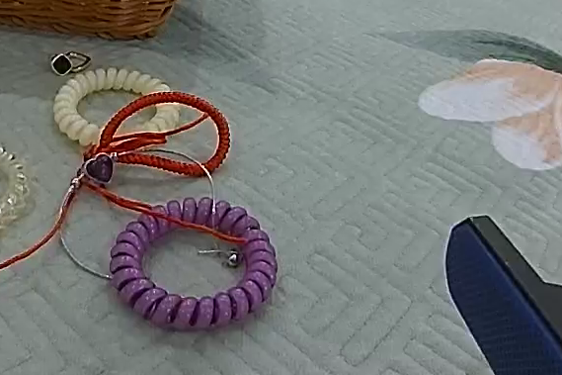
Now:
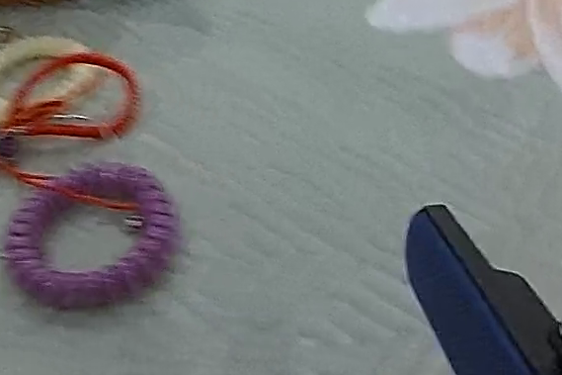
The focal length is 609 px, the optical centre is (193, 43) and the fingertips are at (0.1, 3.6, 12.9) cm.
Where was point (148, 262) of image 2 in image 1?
[255, 293]
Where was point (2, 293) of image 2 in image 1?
[106, 311]
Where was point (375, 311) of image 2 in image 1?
[447, 352]
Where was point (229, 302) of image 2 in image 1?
[321, 335]
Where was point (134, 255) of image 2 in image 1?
[244, 286]
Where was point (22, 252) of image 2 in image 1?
[133, 272]
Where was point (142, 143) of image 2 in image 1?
[230, 186]
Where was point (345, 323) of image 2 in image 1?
[422, 360]
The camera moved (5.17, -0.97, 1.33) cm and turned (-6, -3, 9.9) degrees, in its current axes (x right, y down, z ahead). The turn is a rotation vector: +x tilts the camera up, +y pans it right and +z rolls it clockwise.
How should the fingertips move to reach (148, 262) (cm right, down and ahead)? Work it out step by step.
Match in image 1: (255, 293)
Lens distortion: significant, but it mostly cancels in the depth
Corrected for the turn = (255, 293) rotated by (6, 3, -9.9) degrees = (320, 207)
Shift in x = 320 - 148 = 172 px
Pixels from centre = 320 - 193 = 127 px
Depth = (focal length * move right - pixels from centre * move ahead) / shift = (609 * 5.17 - 127 * 1.33) / 172 = (3148.53 - 168.91) / 172 = 2979.62 / 172 = 17.3 cm
Right of the camera ~ -1.4 cm
Down from the camera ~ 6.5 cm
From the fingertips = (right, down, depth) - fingertips = (-1.4, 6.5, 17.3) - (0.1, 3.6, 12.9) = (-1.5, 2.9, 4.4) cm
If I closed now, would that point be between the fingertips? no
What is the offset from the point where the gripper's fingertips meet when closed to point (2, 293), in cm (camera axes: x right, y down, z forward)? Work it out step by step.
Match in image 1: (106, 311)
Lens distortion: too large to triangulate
Estimated depth ~ 16.5 cm
Right of the camera ~ -5.7 cm
Down from the camera ~ 7.5 cm
From the fingertips = (right, down, depth) - fingertips = (-5.7, 7.5, 16.5) - (0.1, 3.6, 12.9) = (-5.8, 3.9, 3.6) cm
If I closed now, would that point be between the fingertips? no
